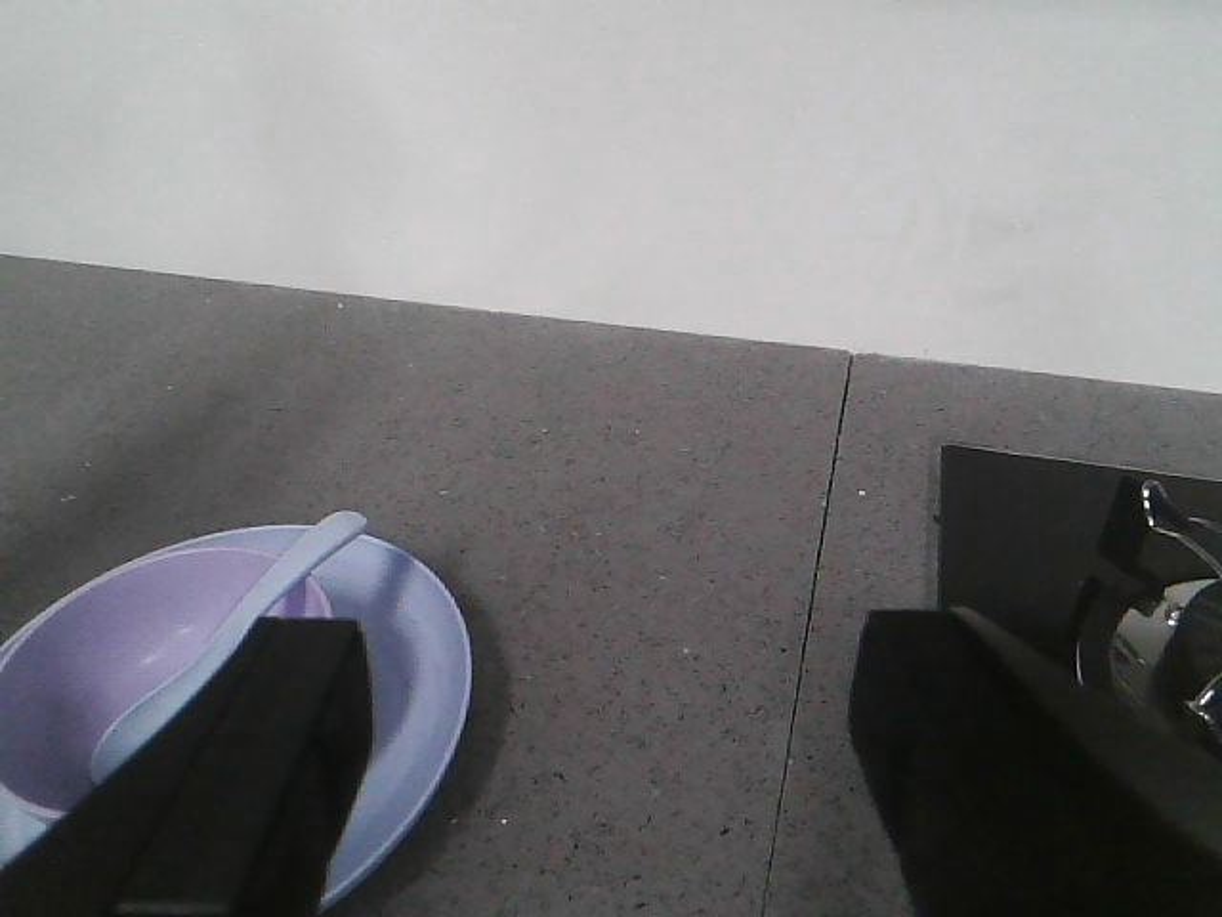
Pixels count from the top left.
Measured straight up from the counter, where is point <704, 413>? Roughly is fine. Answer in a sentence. Its height is 0.00 metres.
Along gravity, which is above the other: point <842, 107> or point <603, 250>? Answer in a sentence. It's point <842, 107>.
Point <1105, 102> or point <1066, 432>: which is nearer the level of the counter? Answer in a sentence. Point <1066, 432> is lower.
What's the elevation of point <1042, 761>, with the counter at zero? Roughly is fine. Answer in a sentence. It's 0.28 metres up.
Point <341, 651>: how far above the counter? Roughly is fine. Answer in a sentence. Its height is 0.28 metres.
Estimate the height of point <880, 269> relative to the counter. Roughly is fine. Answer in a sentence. Its height is 0.06 metres.
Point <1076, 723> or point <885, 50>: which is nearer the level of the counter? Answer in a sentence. Point <885, 50> is lower.
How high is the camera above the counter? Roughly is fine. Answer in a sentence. The camera is at 0.35 metres.
